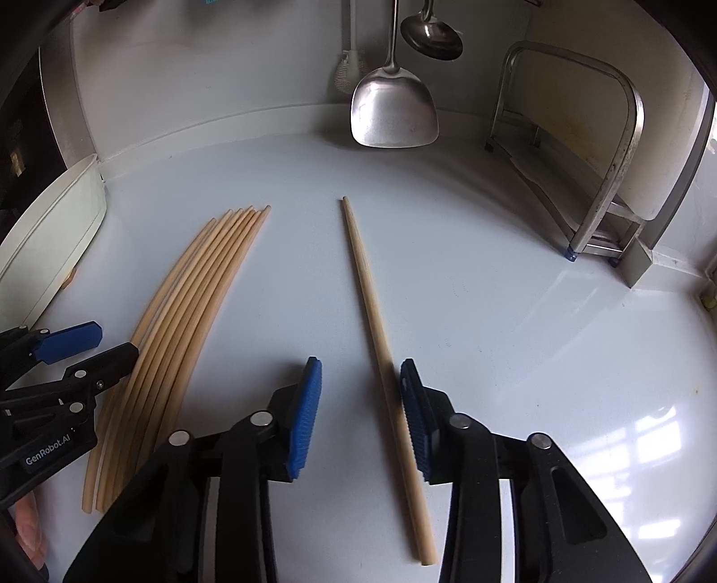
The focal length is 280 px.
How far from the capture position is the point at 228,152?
11.36 inches

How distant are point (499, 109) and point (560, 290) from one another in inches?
9.87

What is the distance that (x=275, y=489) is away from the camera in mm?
94

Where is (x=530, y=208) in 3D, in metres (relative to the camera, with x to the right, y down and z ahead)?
(0.167, -0.094, 0.220)

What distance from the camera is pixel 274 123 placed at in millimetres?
302

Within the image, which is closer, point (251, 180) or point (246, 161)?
point (251, 180)

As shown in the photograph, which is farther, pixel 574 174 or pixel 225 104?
pixel 225 104

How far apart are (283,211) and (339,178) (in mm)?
67

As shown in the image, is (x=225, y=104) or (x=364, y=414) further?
(x=225, y=104)

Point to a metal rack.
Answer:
(604, 179)

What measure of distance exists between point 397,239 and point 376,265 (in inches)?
1.16

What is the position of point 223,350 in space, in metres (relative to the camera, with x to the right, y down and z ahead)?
(-0.072, 0.024, 0.133)

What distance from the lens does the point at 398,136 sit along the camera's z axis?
25.0 cm

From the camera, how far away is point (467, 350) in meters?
0.14

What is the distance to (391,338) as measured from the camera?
139 mm

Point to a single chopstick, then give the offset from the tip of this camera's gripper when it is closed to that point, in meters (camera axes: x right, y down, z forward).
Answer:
(368, 292), offset (0.004, -0.043, 0.025)

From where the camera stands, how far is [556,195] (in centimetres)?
19.8

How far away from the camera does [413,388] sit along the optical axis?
9.3 cm

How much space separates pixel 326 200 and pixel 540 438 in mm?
210
